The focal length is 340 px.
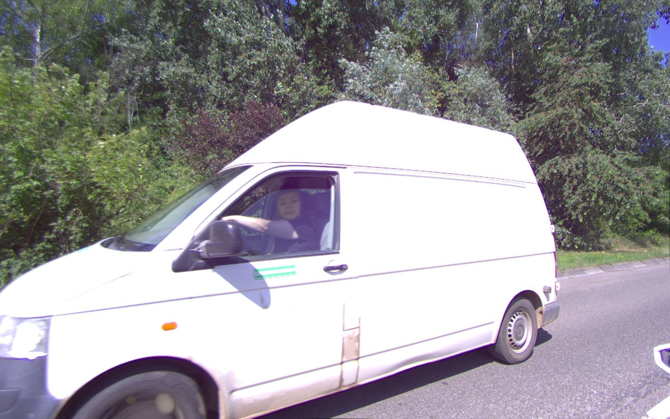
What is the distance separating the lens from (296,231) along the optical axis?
2.30 meters

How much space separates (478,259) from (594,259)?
9278mm

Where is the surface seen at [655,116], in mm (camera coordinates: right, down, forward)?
(13870, -3991, 15010)

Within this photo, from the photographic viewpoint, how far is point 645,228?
2245 centimetres

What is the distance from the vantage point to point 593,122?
16.1 meters

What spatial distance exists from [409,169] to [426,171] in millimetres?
178

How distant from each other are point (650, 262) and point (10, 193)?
16.3m

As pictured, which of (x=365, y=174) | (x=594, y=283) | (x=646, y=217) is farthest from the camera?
(x=646, y=217)

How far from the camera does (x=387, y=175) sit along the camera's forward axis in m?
2.83

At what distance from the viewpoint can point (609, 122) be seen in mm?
14016

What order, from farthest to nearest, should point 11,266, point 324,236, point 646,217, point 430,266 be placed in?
point 646,217 > point 11,266 > point 430,266 > point 324,236

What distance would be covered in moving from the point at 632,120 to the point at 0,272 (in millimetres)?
24905

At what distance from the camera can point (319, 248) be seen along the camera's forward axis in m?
2.28

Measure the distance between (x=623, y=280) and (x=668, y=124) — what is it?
547 inches

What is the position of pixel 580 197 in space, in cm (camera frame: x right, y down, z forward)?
(1035, -59, 1465)

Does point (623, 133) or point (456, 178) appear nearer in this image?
point (456, 178)

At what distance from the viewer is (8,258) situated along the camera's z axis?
554cm

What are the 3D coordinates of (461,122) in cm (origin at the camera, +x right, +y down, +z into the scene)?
(126, -88, 351)

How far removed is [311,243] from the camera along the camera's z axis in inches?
90.0

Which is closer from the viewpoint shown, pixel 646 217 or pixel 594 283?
pixel 594 283

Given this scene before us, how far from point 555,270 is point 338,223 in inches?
114

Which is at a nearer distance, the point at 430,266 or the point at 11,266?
the point at 430,266

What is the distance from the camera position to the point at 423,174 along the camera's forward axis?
3.04m
